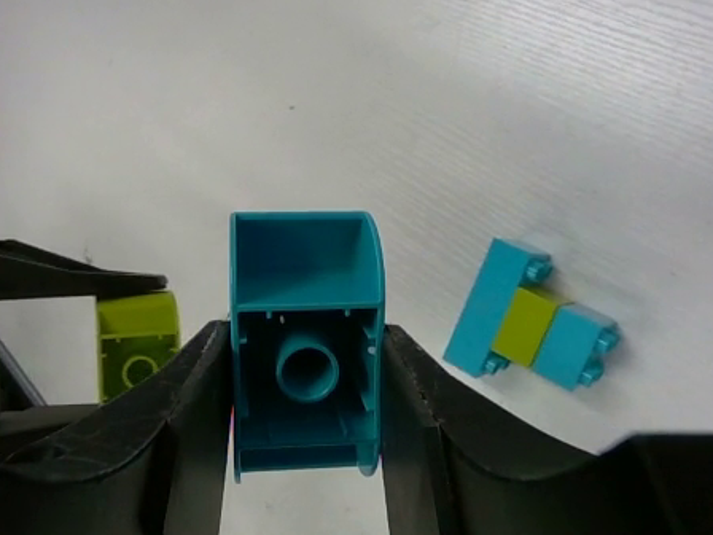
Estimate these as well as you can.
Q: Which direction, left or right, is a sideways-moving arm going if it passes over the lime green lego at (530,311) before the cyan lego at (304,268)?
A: left
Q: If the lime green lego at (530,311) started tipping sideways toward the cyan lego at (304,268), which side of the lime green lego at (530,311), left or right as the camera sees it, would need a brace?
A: left
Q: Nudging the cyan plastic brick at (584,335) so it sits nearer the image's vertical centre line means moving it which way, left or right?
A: left
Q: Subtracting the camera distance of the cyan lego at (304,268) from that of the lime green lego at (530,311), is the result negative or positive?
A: positive
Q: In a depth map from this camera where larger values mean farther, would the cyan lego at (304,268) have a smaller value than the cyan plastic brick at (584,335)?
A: yes
